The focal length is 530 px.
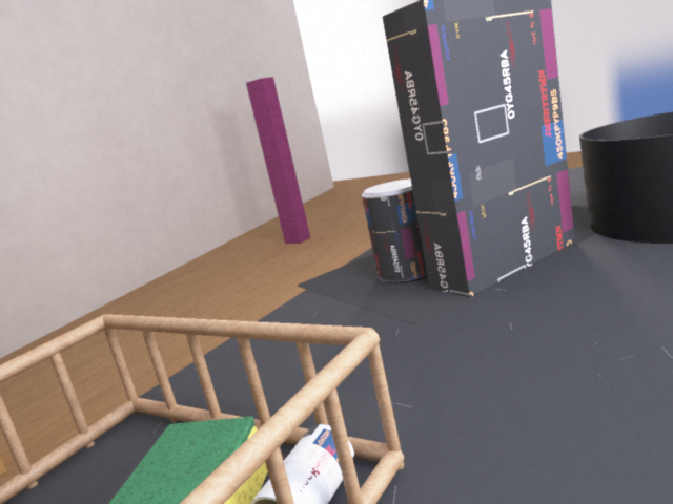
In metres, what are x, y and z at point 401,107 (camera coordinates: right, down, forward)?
(0.065, -0.144, 0.531)

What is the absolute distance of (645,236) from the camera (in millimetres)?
579

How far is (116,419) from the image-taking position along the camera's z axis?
0.431 meters

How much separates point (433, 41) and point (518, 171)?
17.1 centimetres

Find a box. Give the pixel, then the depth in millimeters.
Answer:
(482, 135), 525 millimeters

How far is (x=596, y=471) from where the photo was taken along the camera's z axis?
0.280 m

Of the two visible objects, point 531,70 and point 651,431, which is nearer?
point 651,431

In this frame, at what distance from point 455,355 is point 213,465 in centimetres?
22.0

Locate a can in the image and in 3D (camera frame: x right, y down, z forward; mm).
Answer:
[394,232], at (66, -22, 600)

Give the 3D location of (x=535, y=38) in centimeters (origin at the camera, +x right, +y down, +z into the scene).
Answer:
(20.8, -22.3, 55.6)

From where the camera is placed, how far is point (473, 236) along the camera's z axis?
0.532 meters

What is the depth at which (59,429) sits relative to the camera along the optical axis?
1.759 metres

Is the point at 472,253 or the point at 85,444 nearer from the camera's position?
the point at 85,444

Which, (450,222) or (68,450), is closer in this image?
(68,450)

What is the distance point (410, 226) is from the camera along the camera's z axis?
598 millimetres

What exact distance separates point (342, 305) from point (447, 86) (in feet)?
0.838

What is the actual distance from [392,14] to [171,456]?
420mm

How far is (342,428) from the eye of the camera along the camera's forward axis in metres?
0.263

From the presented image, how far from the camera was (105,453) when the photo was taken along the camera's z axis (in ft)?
1.317
